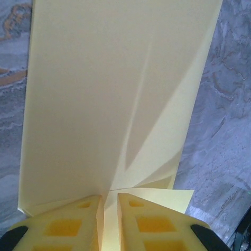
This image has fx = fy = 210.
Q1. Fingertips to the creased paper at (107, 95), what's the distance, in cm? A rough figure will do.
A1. About 5 cm.

